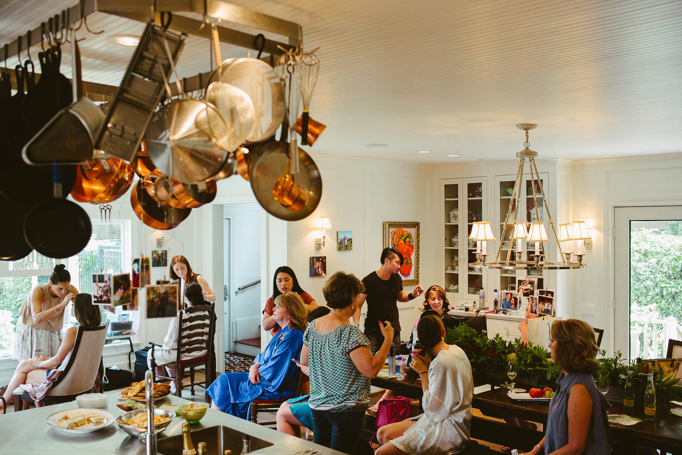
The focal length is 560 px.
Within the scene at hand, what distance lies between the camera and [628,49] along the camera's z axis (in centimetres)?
256

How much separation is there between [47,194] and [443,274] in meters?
6.36

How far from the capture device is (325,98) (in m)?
3.60

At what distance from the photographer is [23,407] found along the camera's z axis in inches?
184

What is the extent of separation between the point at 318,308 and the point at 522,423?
75.6 inches

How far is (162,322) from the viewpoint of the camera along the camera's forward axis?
22.7 ft

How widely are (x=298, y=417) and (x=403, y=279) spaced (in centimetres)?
380

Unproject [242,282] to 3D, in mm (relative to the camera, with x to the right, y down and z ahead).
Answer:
(-1464, 818, 8281)

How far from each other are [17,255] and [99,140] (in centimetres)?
87

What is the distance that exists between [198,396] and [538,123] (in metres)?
4.41

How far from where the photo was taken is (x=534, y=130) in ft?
15.9

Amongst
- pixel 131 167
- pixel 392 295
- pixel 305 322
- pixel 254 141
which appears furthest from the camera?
pixel 392 295

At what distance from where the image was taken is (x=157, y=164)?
1657mm

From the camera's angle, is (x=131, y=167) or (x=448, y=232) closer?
(x=131, y=167)

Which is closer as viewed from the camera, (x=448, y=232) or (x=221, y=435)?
(x=221, y=435)

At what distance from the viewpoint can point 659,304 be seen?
6.54m

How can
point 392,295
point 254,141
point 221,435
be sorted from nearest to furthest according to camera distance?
point 254,141, point 221,435, point 392,295

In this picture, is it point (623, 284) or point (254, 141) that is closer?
point (254, 141)

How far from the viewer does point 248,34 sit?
1.87m

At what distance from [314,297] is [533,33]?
4.63 metres

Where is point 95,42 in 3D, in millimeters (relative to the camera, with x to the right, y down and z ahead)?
(-1094, -823, 2490)

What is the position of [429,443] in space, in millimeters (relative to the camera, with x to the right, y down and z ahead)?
(490, 1199, 3102)

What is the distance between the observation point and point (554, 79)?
312 cm
